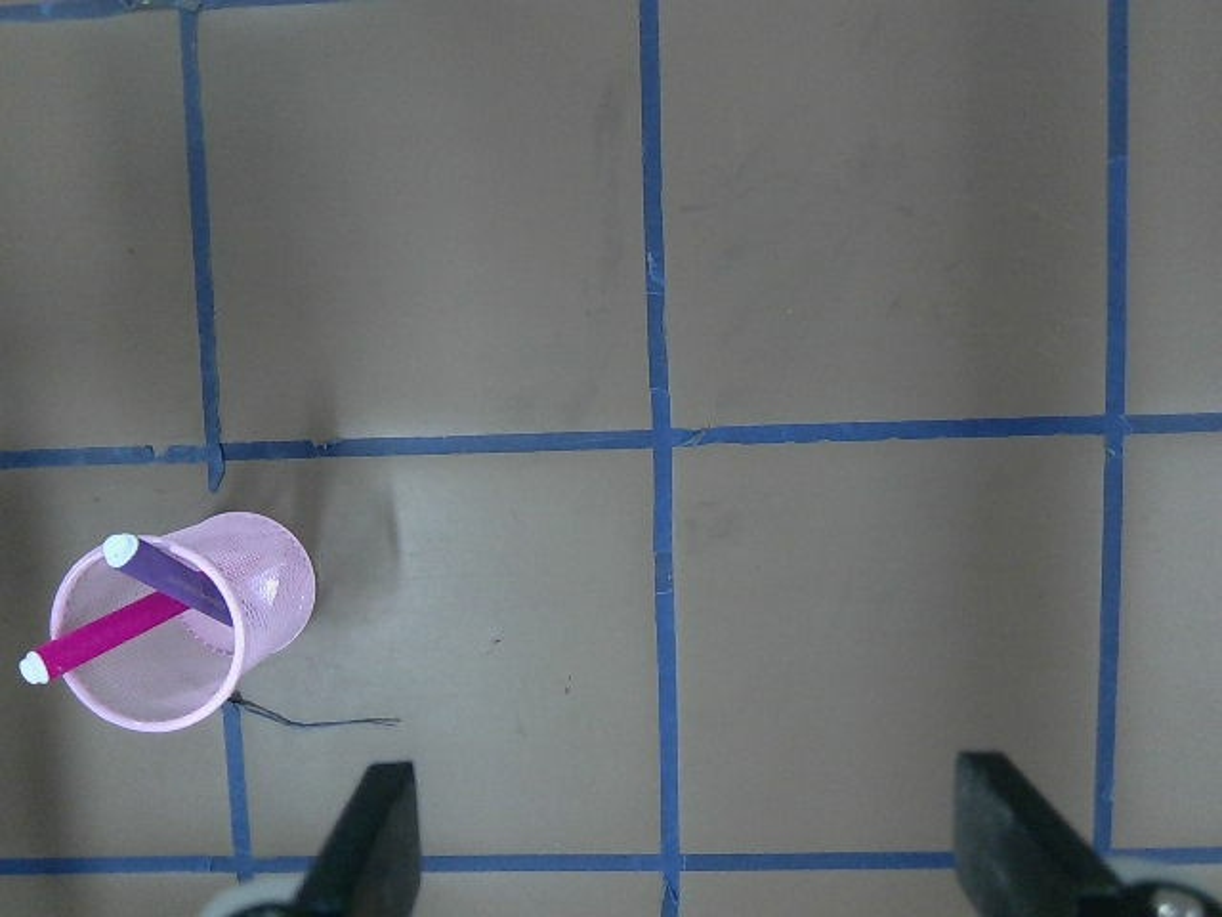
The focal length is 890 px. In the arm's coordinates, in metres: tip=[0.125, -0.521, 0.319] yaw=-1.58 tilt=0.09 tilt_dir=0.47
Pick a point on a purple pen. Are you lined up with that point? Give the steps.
Purple pen: at (138, 558)
Where the gripper would land: (666, 548)
Gap right in the image ≈ -0.228 m
Gap up in the image ≈ 0.013 m
Image right, in the arm's axes = (cos(yaw), sin(yaw)) = (cos(-1.58), sin(-1.58)) = (-0.009, -1.000)
Image up, in the arm's axes = (-sin(yaw), cos(yaw)) = (1.000, -0.009)
Move = gap right × image right + gap up × image up = -0.228 × (-0.009, -1.000) + 0.013 × (1.000, -0.009) = (0.015, 0.228) m
Target = tip + move = (0.125, -0.521) + (0.015, 0.228) = (0.140, -0.293) m
Length of the move = √(0.015² + 0.228²) = 0.228 m
Lined up (within 0.02 m)? 0.228 ≥ 0.02, so no
